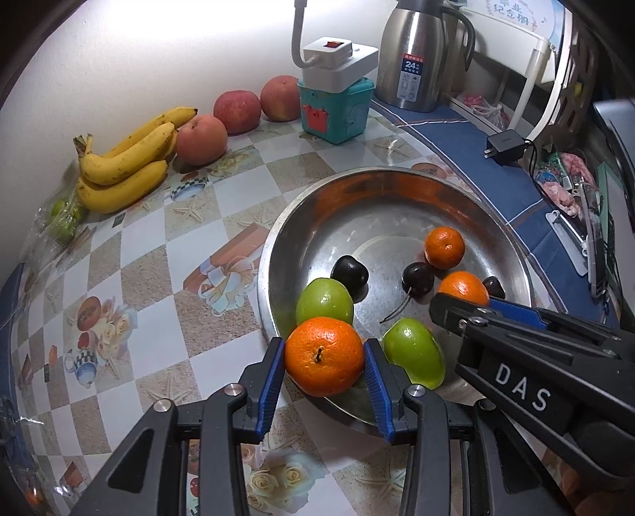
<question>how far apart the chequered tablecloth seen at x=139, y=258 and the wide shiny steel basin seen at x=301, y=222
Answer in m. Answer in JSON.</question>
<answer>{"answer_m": 0.18}</answer>
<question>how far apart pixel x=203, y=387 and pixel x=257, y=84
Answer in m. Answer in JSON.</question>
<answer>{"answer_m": 0.44}</answer>
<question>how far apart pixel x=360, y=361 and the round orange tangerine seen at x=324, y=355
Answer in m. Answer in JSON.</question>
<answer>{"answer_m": 0.02}</answer>
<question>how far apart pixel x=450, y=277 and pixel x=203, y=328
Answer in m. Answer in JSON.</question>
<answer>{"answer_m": 0.19}</answer>
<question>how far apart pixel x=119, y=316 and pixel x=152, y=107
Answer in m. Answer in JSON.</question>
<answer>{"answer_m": 0.33}</answer>
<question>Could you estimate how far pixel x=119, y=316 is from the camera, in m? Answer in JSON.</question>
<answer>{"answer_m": 0.18}</answer>
